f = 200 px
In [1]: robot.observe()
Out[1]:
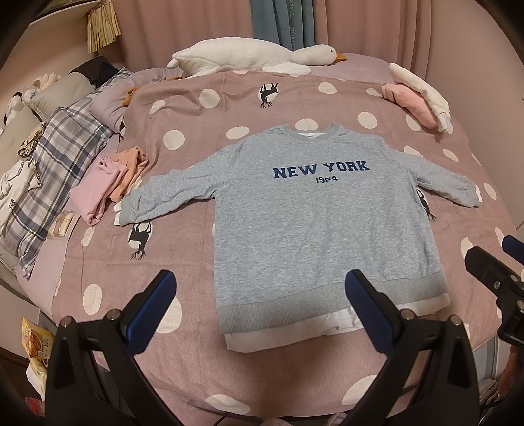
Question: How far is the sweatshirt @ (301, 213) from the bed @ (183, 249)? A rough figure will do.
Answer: 216 mm

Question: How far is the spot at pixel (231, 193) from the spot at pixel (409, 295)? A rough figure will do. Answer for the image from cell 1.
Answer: 365 mm

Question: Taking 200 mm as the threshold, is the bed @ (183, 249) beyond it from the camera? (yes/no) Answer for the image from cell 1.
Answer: yes

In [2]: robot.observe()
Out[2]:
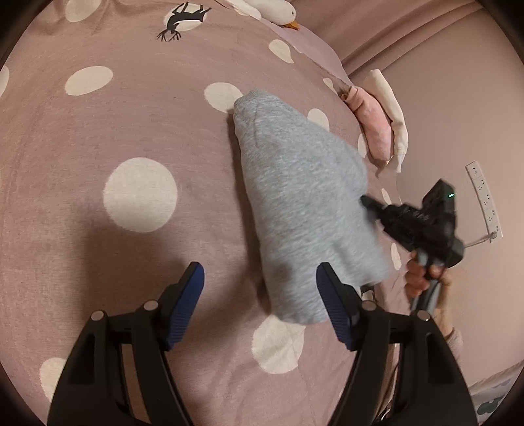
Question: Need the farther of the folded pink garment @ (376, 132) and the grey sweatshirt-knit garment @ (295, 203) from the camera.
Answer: the folded pink garment

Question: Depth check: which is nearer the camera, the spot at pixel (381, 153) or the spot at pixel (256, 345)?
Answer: the spot at pixel (256, 345)

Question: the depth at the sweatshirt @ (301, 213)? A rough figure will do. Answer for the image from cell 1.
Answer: 347 mm

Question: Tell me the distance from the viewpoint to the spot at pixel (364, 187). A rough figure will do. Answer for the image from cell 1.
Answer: 365 mm

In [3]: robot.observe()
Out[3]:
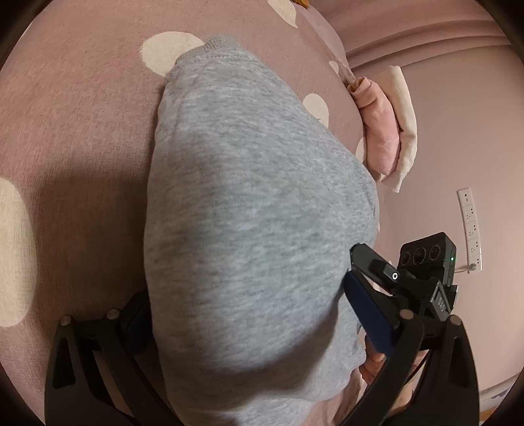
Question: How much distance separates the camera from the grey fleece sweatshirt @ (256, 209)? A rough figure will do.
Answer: 70 mm

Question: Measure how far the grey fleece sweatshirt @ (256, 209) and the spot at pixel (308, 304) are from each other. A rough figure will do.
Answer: 46 mm

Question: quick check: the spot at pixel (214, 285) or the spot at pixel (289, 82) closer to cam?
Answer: the spot at pixel (214, 285)

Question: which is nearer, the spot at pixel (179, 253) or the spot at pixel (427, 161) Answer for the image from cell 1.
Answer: the spot at pixel (179, 253)

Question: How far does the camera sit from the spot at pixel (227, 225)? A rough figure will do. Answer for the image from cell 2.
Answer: 177 mm

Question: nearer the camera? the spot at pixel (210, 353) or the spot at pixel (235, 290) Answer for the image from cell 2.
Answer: the spot at pixel (210, 353)

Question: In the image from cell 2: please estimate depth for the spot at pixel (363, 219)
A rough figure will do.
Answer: 242 mm

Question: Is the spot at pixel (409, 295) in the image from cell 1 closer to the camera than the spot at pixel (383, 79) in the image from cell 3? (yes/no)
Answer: yes

